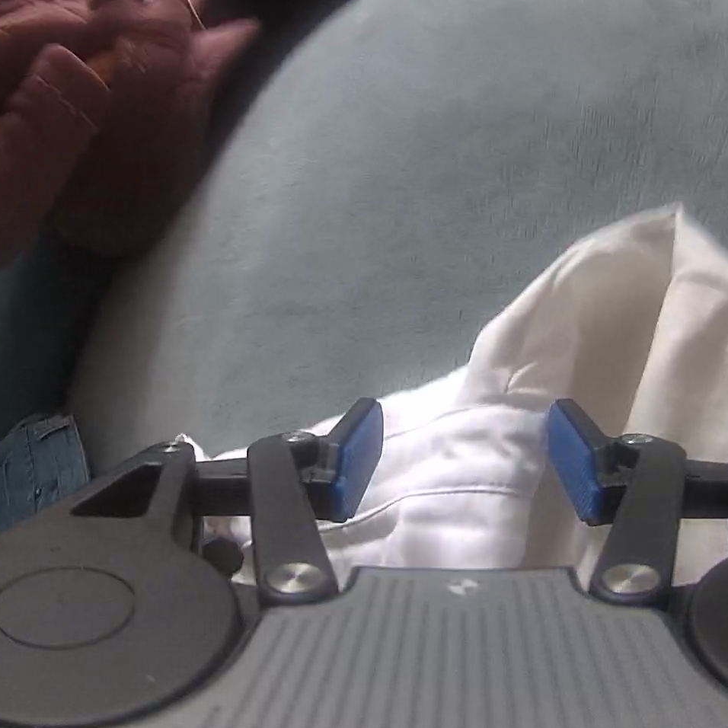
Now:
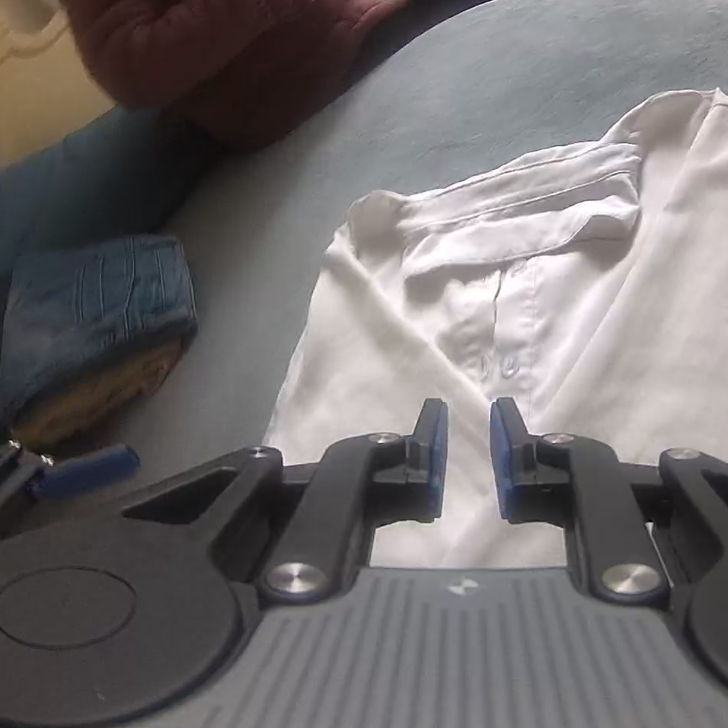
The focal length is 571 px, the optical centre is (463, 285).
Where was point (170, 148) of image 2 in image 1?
[58, 274]
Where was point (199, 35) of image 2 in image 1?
[15, 174]
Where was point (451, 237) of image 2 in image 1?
hidden
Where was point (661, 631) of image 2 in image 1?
on the gripper
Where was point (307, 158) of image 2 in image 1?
[170, 293]
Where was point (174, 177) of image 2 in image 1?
[71, 306]
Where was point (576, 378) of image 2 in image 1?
out of view
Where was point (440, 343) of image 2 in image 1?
hidden
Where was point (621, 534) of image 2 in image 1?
on the gripper
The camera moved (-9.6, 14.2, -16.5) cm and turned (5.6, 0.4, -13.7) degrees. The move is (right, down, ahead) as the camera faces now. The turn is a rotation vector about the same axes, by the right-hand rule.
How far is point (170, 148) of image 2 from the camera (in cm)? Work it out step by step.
In image 1: (58, 274)
Lens distortion: too large to triangulate
Estimated depth ~ 86.2 cm
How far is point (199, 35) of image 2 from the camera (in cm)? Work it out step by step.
In image 1: (15, 174)
Lens distortion: too large to triangulate
Estimated depth ~ 62.7 cm
